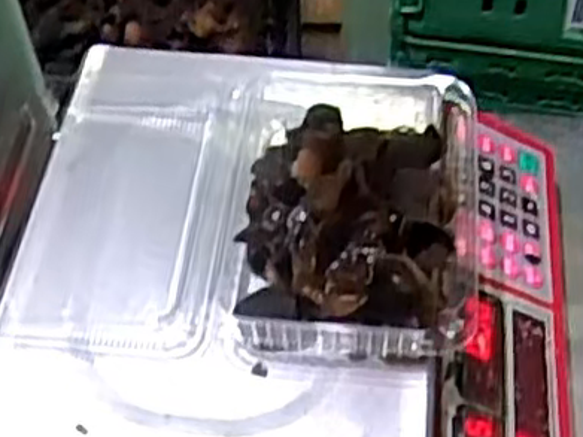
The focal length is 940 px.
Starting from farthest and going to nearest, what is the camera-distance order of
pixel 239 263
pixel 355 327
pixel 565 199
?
pixel 565 199, pixel 239 263, pixel 355 327

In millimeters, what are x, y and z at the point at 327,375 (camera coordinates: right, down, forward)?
(18, 78, 467)

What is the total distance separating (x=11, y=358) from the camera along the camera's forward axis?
47.5cm

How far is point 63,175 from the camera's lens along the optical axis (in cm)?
55.1

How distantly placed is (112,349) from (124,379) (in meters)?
0.020

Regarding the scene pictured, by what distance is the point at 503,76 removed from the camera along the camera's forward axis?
722 millimetres

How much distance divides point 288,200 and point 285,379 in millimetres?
91

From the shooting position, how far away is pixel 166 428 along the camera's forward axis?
0.454 metres

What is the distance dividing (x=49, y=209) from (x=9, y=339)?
0.084 m

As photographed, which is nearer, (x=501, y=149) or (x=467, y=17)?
(x=501, y=149)

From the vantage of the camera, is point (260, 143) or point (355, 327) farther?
point (260, 143)

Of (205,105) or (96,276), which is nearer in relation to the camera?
(96,276)

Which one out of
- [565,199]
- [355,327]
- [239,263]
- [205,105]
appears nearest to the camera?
[355,327]

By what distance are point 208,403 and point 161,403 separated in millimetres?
23

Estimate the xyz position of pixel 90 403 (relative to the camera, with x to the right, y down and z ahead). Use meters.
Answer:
(-0.097, 0.090, 0.459)

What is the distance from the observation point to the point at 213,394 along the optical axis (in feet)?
1.517

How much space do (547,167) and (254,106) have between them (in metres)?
0.202

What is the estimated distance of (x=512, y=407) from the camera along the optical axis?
50.6 centimetres

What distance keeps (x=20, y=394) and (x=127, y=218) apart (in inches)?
4.45

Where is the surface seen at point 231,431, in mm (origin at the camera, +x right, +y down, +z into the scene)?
(-28, 102, 451)

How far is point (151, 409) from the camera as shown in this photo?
1.505 feet

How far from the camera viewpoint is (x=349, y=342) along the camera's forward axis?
0.441 meters

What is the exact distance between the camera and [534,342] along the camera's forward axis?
0.542 m
